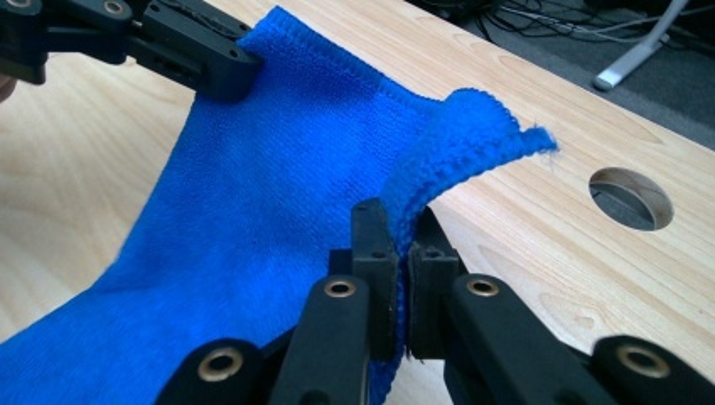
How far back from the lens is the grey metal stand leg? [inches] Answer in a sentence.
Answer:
Its depth is about 53.0 in.
